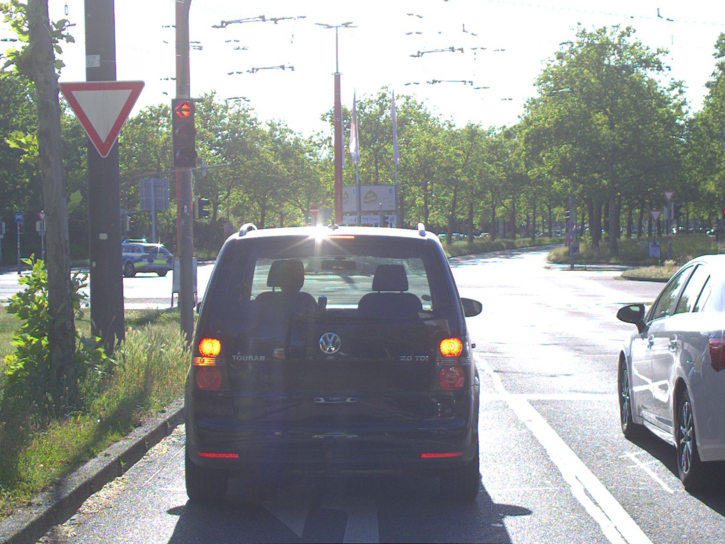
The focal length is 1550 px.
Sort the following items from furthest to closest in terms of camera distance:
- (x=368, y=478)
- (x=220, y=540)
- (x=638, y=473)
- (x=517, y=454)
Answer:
(x=517, y=454)
(x=638, y=473)
(x=368, y=478)
(x=220, y=540)

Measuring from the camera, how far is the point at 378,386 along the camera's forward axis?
8612 mm

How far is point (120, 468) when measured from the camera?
9852 millimetres

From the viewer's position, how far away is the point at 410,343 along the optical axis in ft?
28.1

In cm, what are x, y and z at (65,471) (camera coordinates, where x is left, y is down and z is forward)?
(182, 121, 951)

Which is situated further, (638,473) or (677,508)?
(638,473)

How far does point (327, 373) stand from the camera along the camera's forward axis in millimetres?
8534

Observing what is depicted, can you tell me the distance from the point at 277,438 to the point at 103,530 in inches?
41.5

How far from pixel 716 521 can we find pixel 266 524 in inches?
98.1

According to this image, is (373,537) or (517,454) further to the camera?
(517,454)

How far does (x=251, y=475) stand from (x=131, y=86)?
7.01m

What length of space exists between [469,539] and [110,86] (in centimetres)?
820

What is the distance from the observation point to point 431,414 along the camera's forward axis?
27.7 ft

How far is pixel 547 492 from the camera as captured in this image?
31.6 ft

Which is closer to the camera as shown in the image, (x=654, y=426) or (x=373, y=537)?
(x=373, y=537)

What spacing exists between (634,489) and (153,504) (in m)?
3.00

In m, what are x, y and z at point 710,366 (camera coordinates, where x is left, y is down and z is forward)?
(-2.06, 0.56, 9.17)

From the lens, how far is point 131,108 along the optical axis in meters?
15.1

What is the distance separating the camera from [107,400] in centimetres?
1283

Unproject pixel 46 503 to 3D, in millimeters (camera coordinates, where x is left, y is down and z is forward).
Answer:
(1684, 1229, 8303)

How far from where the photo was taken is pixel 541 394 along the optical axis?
15778 mm

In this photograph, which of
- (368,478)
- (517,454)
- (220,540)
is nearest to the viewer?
(220,540)

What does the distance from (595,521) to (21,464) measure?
3447 millimetres
